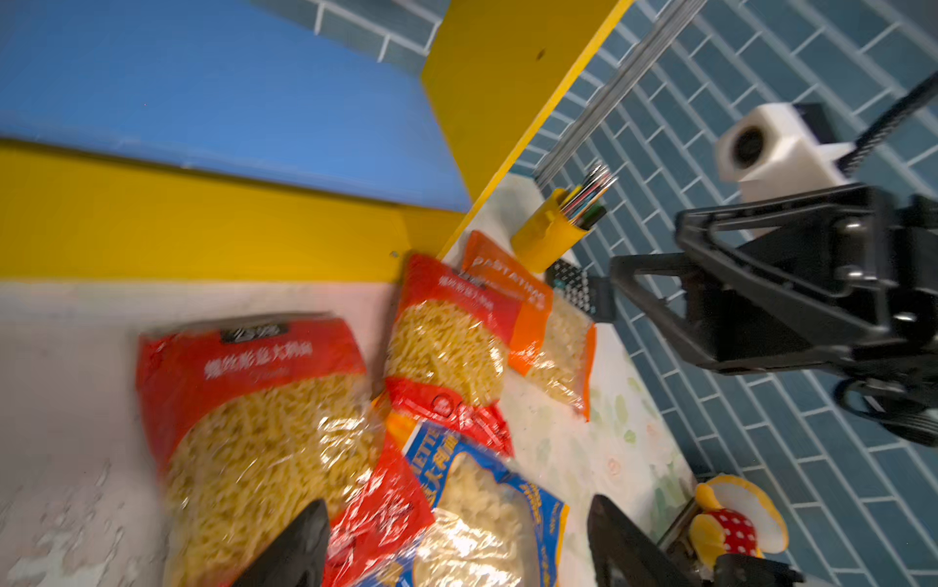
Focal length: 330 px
**I want the one farther from the camera, the red pack near [454, 323] or the bag near [265, 435].
Options: the red pack | the bag**
the red pack

**What's the red pack near [454, 323]'s width?
Options: 26.2 centimeters | 14.4 centimeters**
14.4 centimeters

**Give the 3D distance separating the red pack near [454, 323] and the bag near [265, 435].
Options: 41.7 centimeters | 29.3 centimeters | 20.6 centimeters | 14.5 centimeters**
20.6 centimeters

